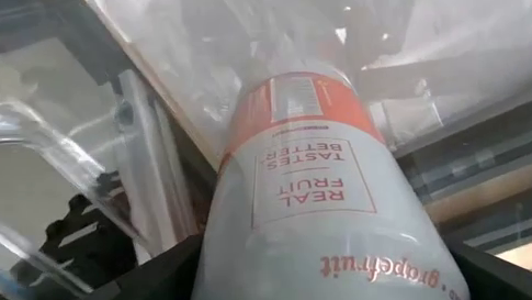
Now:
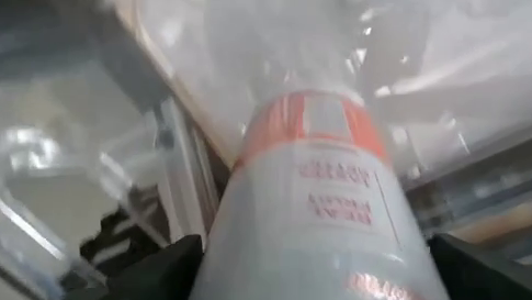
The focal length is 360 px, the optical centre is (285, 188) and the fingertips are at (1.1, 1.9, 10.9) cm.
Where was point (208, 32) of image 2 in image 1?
[184, 9]
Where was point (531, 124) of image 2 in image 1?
[503, 98]
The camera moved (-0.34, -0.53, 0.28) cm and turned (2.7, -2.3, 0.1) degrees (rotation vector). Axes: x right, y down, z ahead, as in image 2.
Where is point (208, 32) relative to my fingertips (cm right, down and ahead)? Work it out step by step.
Match in image 1: (184, 9)
Lens distortion: small
With the camera's turn undone = (184, 9) rotated by (-2.7, 2.3, -0.1) degrees = (201, 32)
Shift in x = 201 - 208 = -7 px, too small to triangulate
Depth by eye ≈ 16.2 cm
Right of the camera = (x - centre x) × depth / focal length = (208 - 285) × 16.2 / 360 = -3.5 cm
Down from the camera = (y - centre y) × depth / focal length = (32 - 188) × 16.2 / 360 = -7.0 cm
From the fingertips = (right, down, depth) - fingertips = (-3.5, -7.0, 16.2) - (1.1, 1.9, 10.9) = (-4.6, -8.9, 5.3) cm
If I closed now, would that point be between the fingertips? no
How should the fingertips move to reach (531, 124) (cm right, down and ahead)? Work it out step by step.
Match in image 1: (503, 98)
Lens distortion: small, but the parallax is too slight for a reliable depth
Depth by eye ≈ 17.4 cm
Right of the camera = (x - centre x) × depth / focal length = (531 - 285) × 17.4 / 360 = 11.9 cm
Down from the camera = (y - centre y) × depth / focal length = (124 - 188) × 17.4 / 360 = -3.1 cm
From the fingertips = (right, down, depth) - fingertips = (11.9, -3.1, 17.4) - (1.1, 1.9, 10.9) = (10.8, -5.0, 6.5) cm
If I closed now, would that point be between the fingertips? no
